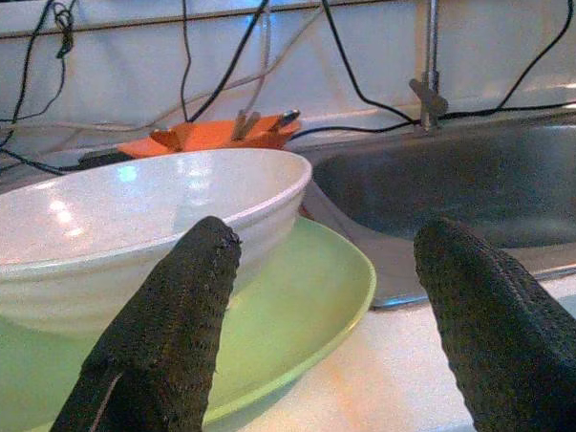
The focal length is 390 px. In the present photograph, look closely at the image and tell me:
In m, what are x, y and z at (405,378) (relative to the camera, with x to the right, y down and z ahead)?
(0.049, 0.068, 0.161)

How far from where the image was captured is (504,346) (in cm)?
6.4

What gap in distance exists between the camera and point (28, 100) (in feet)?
1.79

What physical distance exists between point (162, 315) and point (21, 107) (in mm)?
622

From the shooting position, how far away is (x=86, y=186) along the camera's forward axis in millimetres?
229

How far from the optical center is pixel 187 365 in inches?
2.67

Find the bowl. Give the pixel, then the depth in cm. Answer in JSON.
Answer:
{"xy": [129, 221], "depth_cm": 23.2}

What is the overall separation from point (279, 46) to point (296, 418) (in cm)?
52.1

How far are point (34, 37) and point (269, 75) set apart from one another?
0.31 metres

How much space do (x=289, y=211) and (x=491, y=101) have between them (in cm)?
63.2

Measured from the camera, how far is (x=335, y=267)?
0.22 m

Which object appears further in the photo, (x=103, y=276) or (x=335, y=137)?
(x=335, y=137)

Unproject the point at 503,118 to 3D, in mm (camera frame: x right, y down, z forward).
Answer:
(352, -158, 619)

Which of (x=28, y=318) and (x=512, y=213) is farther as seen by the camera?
(x=512, y=213)

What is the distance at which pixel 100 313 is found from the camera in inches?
5.11

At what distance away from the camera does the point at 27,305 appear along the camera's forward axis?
125 mm

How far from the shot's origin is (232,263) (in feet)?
0.33

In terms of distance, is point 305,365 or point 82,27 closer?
point 305,365
